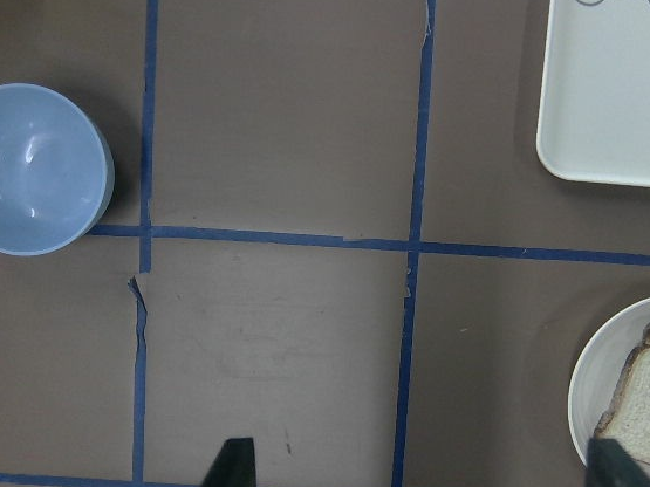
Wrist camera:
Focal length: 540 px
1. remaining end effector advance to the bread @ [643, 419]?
31.6 cm.
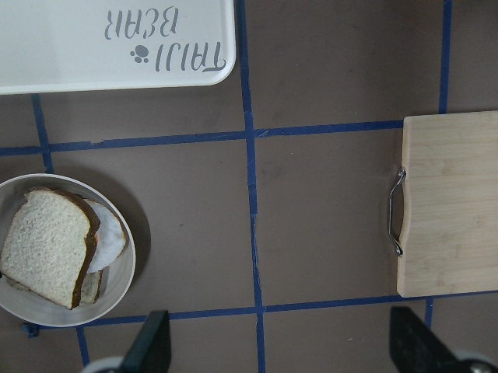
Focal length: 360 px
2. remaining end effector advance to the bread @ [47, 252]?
25.2 cm.
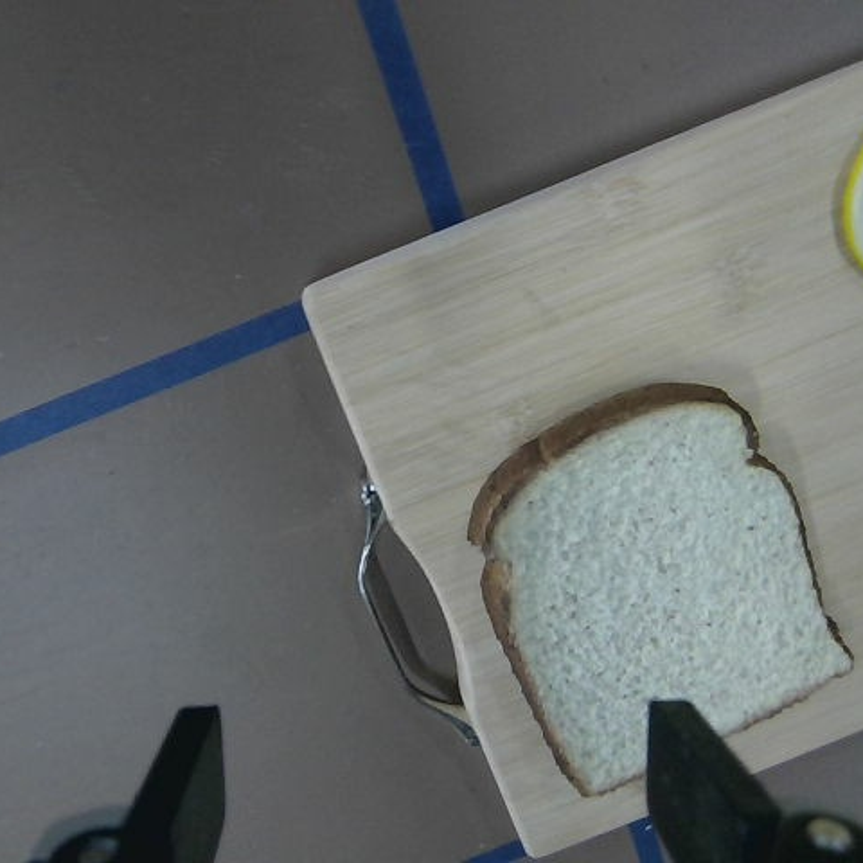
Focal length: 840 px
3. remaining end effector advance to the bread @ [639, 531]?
10.9 cm.
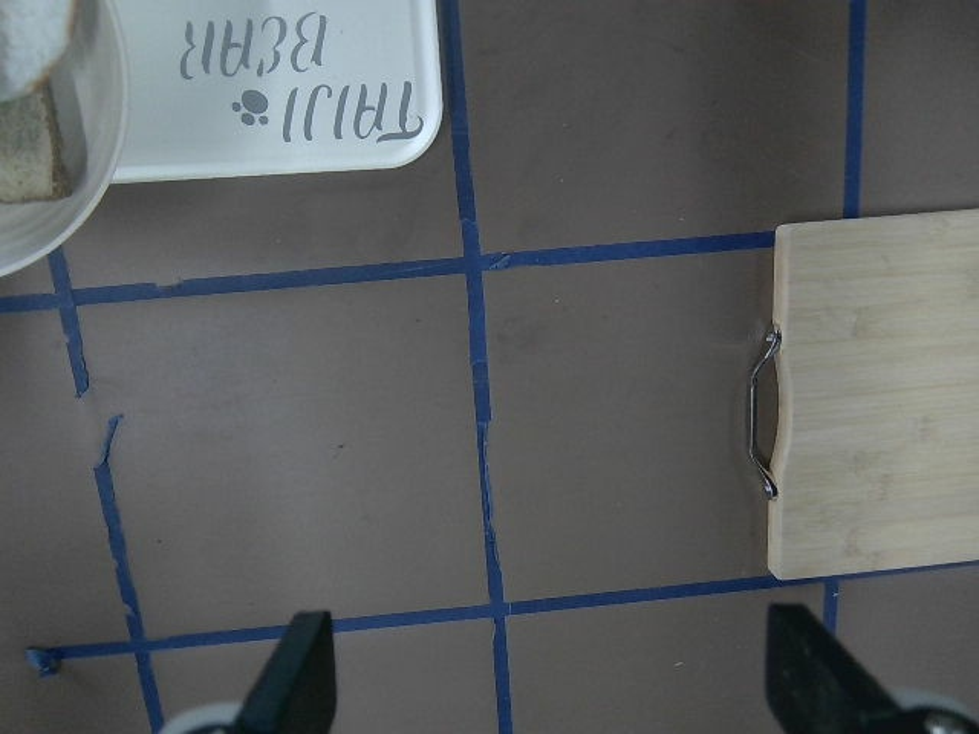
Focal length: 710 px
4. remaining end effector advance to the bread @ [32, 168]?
20.1 cm.
